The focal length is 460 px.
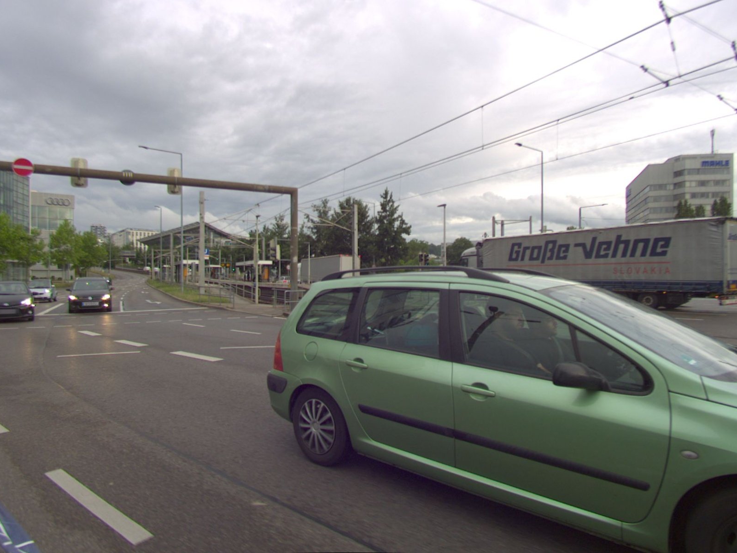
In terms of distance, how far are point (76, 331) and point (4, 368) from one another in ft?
19.3

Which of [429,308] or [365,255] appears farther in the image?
[365,255]

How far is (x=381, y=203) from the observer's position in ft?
190

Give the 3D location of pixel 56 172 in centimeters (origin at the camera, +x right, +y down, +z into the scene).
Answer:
(-1086, -353, 1561)

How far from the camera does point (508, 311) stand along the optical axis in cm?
294

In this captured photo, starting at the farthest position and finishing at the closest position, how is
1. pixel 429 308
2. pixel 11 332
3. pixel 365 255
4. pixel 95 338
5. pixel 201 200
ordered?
pixel 365 255 > pixel 201 200 > pixel 11 332 > pixel 95 338 > pixel 429 308

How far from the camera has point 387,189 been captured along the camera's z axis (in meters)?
59.1

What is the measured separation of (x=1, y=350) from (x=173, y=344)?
11.3 feet

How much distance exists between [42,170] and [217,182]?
5.89 meters

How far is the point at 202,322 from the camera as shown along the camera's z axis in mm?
15996

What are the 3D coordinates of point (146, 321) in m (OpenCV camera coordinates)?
(-7.91, 1.56, 16.08)

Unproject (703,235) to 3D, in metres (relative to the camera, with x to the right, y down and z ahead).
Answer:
(14.42, -1.71, 20.34)

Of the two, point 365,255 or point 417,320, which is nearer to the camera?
point 417,320

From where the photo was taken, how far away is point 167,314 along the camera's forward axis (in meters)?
19.7

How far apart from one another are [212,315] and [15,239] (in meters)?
51.4

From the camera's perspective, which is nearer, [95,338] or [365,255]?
[95,338]

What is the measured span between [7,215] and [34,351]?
57896 millimetres

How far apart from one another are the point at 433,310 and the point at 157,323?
14271 mm

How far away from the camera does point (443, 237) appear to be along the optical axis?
23984mm

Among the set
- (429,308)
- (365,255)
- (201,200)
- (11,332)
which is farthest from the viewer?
(365,255)

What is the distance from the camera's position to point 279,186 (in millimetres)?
19571

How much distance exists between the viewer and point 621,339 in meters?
3.54

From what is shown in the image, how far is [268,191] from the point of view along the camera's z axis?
19.4m
